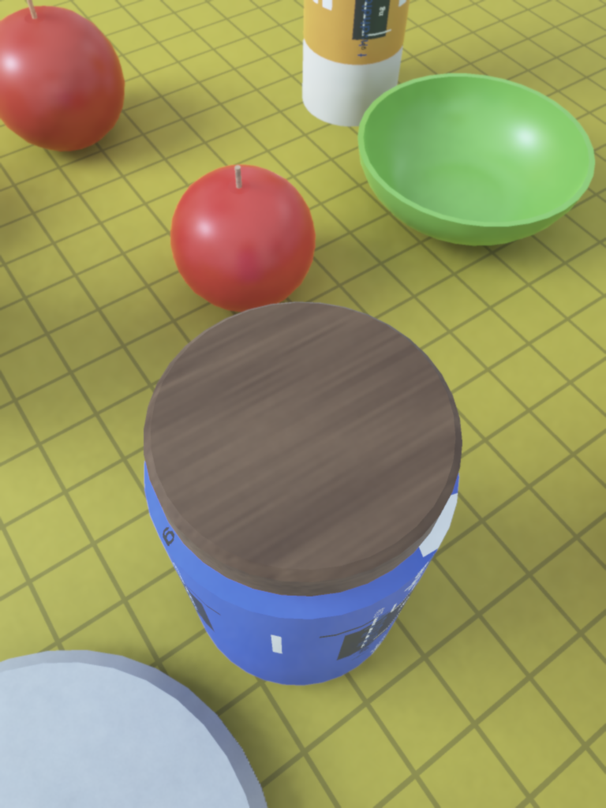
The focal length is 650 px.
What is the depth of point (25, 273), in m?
0.340
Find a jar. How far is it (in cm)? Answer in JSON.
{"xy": [301, 483], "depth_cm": 14.2}
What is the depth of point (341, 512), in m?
0.138
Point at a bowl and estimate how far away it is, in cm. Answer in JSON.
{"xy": [473, 158], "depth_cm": 38.7}
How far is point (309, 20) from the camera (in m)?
0.368
